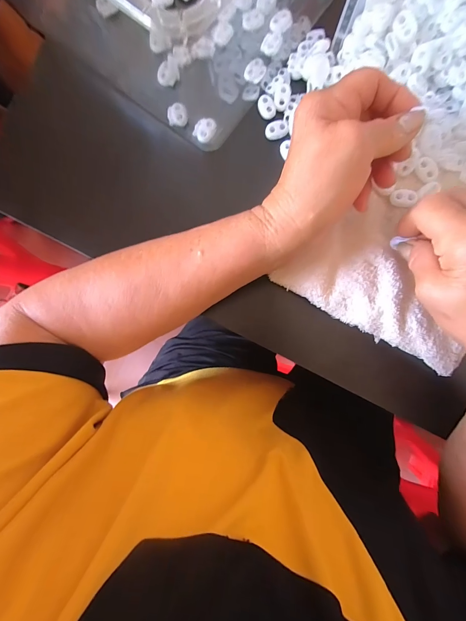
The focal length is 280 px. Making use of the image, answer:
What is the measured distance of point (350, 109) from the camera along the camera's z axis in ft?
0.579

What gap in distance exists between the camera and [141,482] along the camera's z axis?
0.528ft

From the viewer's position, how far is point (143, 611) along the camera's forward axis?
12.1 cm

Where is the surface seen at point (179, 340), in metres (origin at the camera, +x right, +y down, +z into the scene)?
(-0.090, 0.050, 0.462)

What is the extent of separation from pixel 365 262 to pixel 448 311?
3.38 inches

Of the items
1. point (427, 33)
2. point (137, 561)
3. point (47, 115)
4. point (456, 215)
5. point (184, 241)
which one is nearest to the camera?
point (137, 561)

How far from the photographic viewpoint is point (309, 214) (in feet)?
0.589

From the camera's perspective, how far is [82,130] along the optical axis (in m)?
0.302

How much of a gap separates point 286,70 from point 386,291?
23.7cm

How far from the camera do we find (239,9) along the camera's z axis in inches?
10.84

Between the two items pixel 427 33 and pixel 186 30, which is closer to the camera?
pixel 186 30

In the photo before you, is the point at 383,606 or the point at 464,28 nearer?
the point at 383,606

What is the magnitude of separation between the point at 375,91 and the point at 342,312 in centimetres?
16.2

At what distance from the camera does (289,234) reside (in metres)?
0.188

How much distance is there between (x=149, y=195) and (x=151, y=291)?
0.164 metres

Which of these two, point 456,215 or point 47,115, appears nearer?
point 456,215

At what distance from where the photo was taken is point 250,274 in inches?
8.62

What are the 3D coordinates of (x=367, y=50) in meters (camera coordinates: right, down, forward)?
(0.118, -0.227, 0.242)

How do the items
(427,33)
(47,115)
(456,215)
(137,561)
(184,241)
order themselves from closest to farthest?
(137,561) < (456,215) < (184,241) < (427,33) < (47,115)

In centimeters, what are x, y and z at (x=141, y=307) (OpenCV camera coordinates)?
(-7.1, -0.2, 21.5)

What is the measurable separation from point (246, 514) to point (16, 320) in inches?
8.46

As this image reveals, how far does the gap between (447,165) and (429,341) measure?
15.6 centimetres

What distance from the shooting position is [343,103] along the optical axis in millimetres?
173
